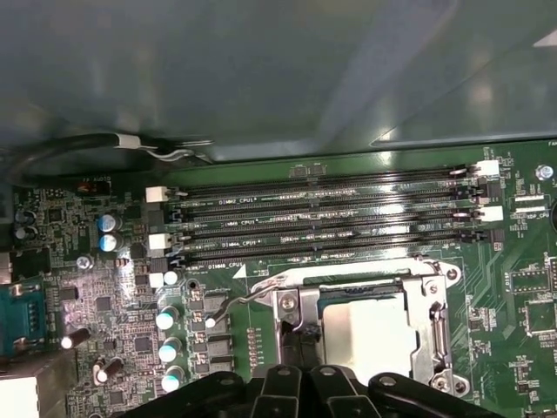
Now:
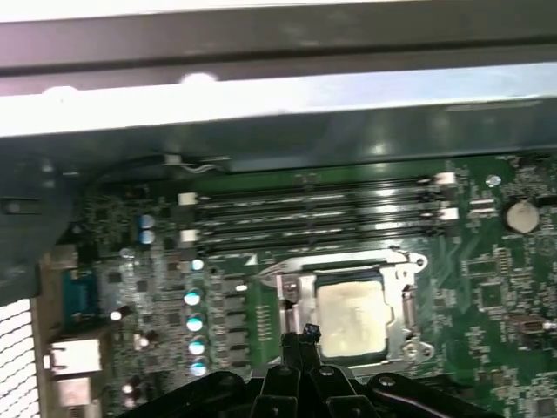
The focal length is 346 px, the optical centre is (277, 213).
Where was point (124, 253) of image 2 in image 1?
[81, 263]
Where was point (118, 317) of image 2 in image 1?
[69, 344]
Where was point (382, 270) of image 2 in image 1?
[405, 284]
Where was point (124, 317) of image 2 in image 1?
[79, 343]
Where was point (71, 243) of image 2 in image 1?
[7, 251]
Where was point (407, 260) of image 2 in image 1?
[436, 272]
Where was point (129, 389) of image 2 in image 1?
out of view
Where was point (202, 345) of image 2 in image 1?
[177, 379]
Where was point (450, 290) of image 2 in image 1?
[489, 309]
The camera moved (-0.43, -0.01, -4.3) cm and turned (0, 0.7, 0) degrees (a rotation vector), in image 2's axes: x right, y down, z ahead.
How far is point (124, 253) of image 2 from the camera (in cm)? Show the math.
Match in image 1: (81, 263)
Lens distortion: small
With the camera's turn undone = (81, 263) rotated by (0, -0.7, 0) degrees = (75, 263)
Shift in x = 75 - 124 = -49 px
Pixels from centre = 75 - 277 = -202 px
Depth = (focal length × move right - pixels from centre × move ahead) / shift = (346 × (-0.43) - (-202) × (-4.3)) / (-49) = (-148.78 - 868.6) / (-49) = -1017.38 / (-49) = 20.8 cm
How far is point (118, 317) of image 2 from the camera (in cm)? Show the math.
Match in image 1: (69, 344)
Lens distortion: small
With the camera's turn undone = (69, 344) rotated by (0, -0.7, 0) degrees = (63, 345)
Shift in x = 63 - 118 = -55 px
Pixels from centre = 63 - 277 = -214 px
Depth = (focal length × move right - pixels from centre × move ahead) / shift = (346 × (-0.43) - (-214) × (-4.3)) / (-55) = (-148.78 - 920.2) / (-55) = -1068.98 / (-55) = 19.4 cm
